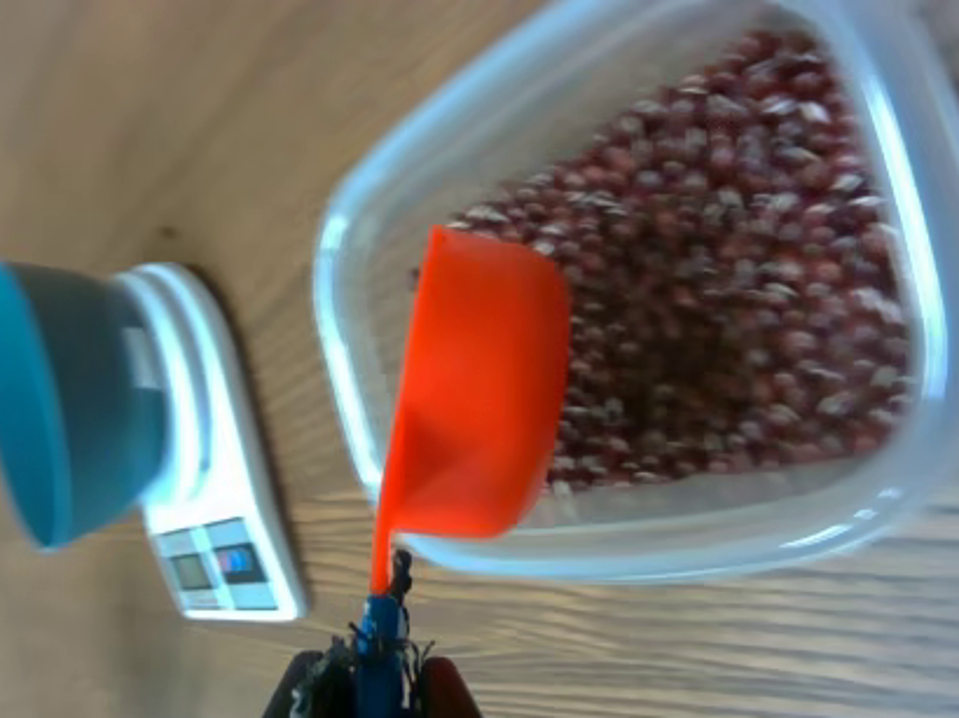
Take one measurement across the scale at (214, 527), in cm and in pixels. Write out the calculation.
Real size ≈ 21.5 cm
Edges: (143, 265), (240, 619)
Apparent size = √((240 - 143)² + (619 - 265)²) = 367 px
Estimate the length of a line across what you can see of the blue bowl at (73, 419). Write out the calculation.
Real size ≈ 14.2 cm
Edges: (32, 265), (109, 523)
Apparent size = √((109 - 32)² + (523 - 265)²) = 269 px
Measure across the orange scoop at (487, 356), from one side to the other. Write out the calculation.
Real size ≈ 5.8 cm
Edges: (454, 536), (508, 244)
Apparent size = √((508 - 454)² + (536 - 244)²) = 297 px
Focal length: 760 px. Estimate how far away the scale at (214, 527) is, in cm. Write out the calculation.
Depth = focal length · real size / apparent size = 760 · 21.5 / 367 = 44.5 cm
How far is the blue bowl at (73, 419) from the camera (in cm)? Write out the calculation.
Depth = focal length · real size / apparent size = 760 · 14.2 / 269 = 40.1 cm
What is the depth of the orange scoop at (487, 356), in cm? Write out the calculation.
Depth = focal length · real size / apparent size = 760 · 5.8 / 297 = 14.8 cm
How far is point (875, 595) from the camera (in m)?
0.193
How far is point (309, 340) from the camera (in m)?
0.372
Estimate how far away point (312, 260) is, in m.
0.359
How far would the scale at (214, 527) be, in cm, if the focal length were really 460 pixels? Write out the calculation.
Depth = focal length · real size / apparent size = 460 · 21.5 / 367 = 26.9 cm
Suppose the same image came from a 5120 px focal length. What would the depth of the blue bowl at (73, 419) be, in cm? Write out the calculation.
Depth = focal length · real size / apparent size = 5120 · 14.2 / 269 = 270.3 cm
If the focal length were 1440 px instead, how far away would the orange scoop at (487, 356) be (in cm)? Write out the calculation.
Depth = focal length · real size / apparent size = 1440 · 5.8 / 297 = 28.1 cm
